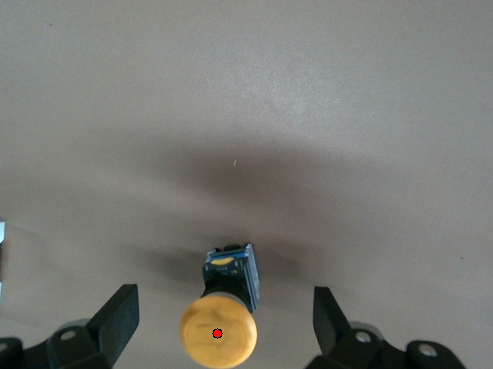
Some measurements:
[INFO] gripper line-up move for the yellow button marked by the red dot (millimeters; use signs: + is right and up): -4, -7
